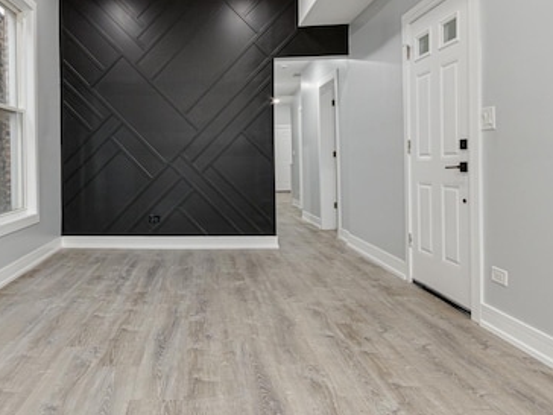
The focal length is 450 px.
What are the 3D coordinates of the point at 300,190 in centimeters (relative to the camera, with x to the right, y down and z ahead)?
(39, -34, 892)

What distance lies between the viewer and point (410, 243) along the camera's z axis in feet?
13.2

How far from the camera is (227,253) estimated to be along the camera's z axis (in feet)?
16.4

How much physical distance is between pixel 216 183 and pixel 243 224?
0.57m

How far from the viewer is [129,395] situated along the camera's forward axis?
1.92 m

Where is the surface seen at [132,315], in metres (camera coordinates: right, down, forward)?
(-0.94, 0.70, 2.90)

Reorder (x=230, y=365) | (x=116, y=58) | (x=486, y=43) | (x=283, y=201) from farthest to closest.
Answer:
(x=283, y=201) > (x=116, y=58) > (x=486, y=43) > (x=230, y=365)

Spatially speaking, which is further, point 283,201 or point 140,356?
point 283,201

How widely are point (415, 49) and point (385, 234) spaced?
1.71 meters

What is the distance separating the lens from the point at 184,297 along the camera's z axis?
3.35m

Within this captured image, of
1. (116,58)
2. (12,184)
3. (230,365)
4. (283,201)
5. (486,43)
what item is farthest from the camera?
(283,201)

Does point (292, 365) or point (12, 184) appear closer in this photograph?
point (292, 365)

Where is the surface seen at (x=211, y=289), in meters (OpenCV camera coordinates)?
(-0.53, 0.64, 3.59)

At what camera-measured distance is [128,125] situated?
4.91 m

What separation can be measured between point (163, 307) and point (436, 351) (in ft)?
5.43

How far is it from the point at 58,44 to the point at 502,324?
15.8ft

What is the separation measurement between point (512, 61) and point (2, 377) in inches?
121

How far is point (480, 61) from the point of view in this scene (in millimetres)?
2932

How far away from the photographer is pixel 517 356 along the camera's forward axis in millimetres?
2628

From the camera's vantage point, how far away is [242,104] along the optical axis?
16.8ft

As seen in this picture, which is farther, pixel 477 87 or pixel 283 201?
pixel 283 201

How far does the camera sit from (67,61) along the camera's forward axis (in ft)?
15.5

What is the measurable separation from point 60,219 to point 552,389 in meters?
4.50
